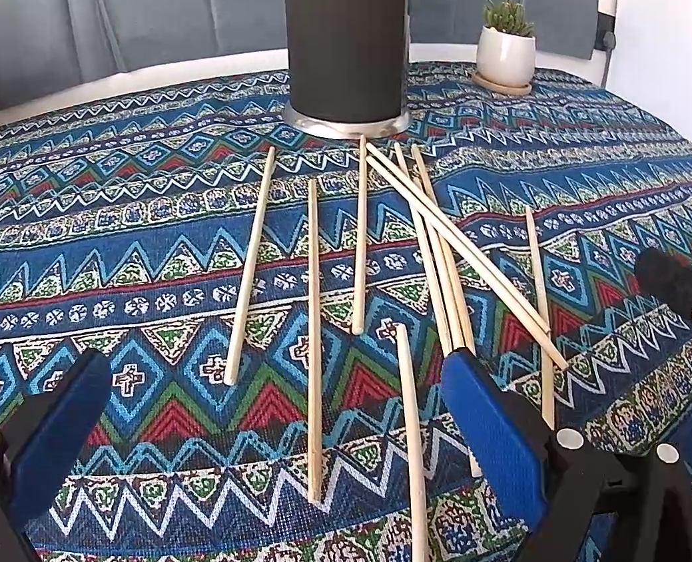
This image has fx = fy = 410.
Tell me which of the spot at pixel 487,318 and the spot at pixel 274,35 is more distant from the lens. The spot at pixel 274,35
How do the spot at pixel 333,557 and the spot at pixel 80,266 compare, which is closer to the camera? The spot at pixel 333,557
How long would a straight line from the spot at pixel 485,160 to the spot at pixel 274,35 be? About 39.8 centimetres
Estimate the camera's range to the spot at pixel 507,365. About 16.4 centimetres
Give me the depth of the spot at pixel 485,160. About 29.5 centimetres
